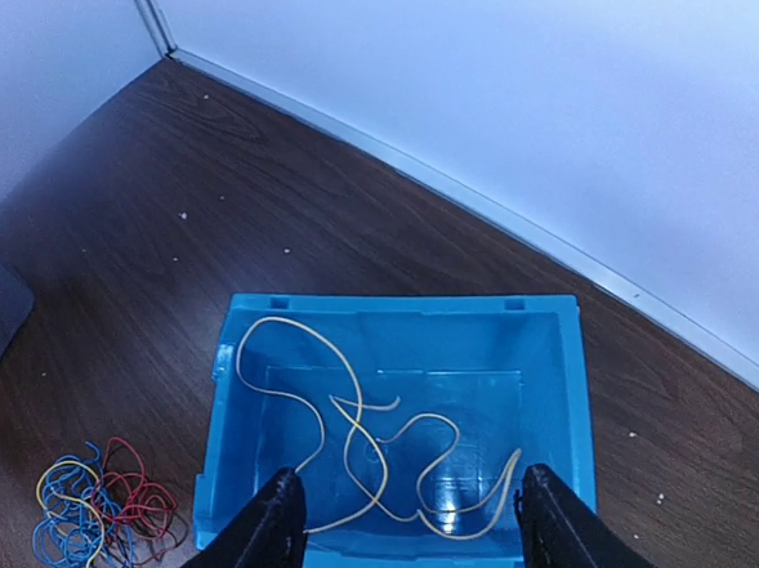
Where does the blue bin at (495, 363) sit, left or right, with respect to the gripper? From what I can see, right.
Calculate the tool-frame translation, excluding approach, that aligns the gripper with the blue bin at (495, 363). Move 6.3 centimeters to the right and 10.9 centimeters down.
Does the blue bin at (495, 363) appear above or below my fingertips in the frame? In the frame, the blue bin at (495, 363) is above the fingertips.
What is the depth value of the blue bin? It's 31.0 centimeters away.
